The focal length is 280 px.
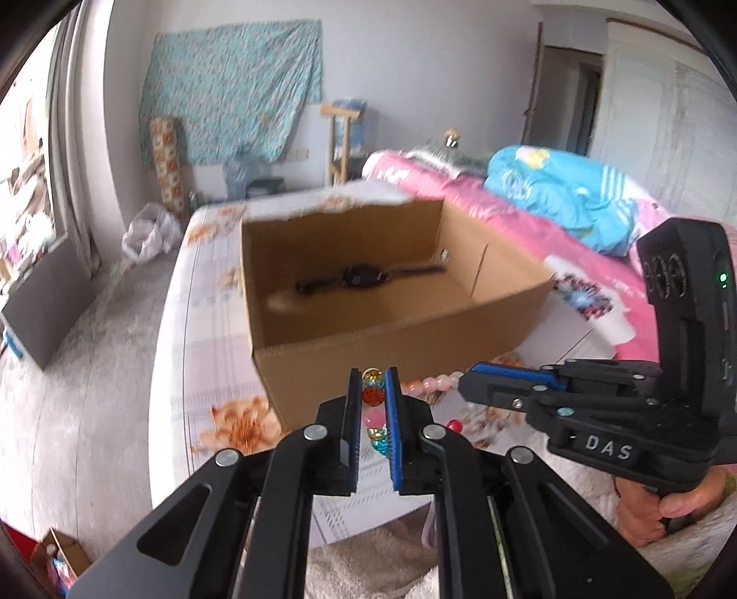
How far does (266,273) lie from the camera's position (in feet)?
1.228

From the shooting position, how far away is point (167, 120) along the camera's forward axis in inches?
45.26

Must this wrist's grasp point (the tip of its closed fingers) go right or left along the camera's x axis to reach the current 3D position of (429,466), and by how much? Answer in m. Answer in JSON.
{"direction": "right", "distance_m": 0.017}

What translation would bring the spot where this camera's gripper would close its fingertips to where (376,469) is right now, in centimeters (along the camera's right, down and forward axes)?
(0.7, 9.8, 8.1)

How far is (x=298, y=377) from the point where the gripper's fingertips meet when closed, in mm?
74

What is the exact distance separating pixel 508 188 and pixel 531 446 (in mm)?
731

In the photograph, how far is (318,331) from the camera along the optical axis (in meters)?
0.323

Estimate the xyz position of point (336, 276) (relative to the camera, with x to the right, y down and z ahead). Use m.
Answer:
(-0.047, -0.049, 0.403)

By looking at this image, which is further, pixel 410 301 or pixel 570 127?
pixel 570 127

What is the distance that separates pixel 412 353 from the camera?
220mm

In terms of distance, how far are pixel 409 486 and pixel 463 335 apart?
0.185 metres

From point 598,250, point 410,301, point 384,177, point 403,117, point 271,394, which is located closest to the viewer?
point 271,394

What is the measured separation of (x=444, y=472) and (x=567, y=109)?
3.729 meters

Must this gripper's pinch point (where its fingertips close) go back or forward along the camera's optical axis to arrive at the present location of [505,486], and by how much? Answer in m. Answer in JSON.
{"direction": "back", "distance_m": 0.070}

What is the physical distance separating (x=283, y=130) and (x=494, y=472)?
2.166m

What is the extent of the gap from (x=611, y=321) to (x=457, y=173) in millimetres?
667

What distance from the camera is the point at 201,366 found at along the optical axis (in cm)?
26.9

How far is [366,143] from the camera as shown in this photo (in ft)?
6.355

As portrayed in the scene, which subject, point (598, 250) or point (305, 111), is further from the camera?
point (305, 111)

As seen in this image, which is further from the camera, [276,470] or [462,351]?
[462,351]

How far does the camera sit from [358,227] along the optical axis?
38.8cm

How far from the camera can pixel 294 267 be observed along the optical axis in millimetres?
386

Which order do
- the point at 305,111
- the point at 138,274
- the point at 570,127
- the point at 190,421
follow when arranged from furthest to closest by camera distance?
1. the point at 570,127
2. the point at 305,111
3. the point at 138,274
4. the point at 190,421

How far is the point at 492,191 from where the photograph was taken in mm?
757

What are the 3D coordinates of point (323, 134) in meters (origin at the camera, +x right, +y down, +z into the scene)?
(-0.339, -1.302, 1.793)

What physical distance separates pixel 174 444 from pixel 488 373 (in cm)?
26.6

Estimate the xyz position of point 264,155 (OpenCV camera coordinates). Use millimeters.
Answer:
(-754, -1113, 1725)
